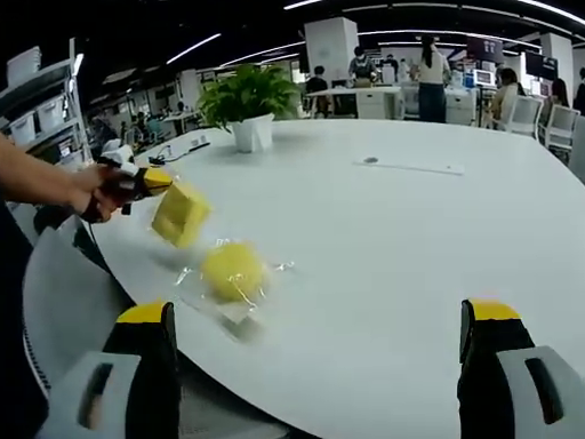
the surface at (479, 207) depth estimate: 34.9cm
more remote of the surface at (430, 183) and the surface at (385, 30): the surface at (385, 30)
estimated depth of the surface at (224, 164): 80.0cm
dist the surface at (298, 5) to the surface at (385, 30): 291.4cm
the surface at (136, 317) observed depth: 8.4cm
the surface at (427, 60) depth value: 190.4cm
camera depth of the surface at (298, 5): 304.7cm
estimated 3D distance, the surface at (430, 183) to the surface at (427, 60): 249.9cm
